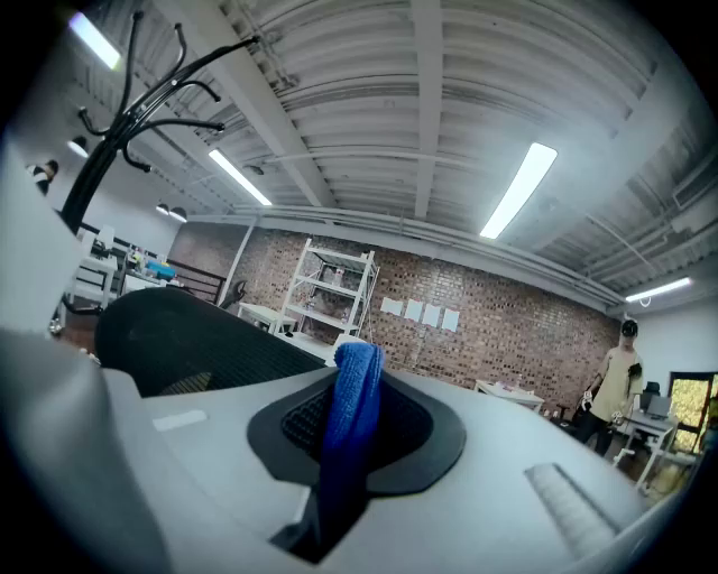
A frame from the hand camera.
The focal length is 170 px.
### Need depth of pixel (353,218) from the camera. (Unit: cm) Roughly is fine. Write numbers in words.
two hundred sixty-five centimetres

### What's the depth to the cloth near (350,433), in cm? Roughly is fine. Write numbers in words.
seven centimetres

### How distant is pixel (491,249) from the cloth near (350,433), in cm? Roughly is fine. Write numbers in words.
two hundred seventy-four centimetres

